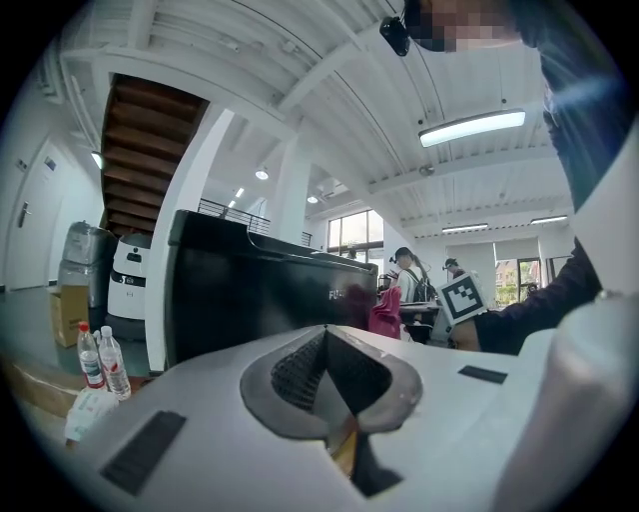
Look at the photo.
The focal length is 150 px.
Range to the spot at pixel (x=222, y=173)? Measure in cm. 502.3 centimeters.
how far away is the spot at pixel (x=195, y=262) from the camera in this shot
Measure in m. 0.101 meters.
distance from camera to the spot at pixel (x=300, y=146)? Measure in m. 1.343 meters.
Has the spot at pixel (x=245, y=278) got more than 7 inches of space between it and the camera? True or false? False.
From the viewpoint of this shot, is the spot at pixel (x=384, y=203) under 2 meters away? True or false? False.
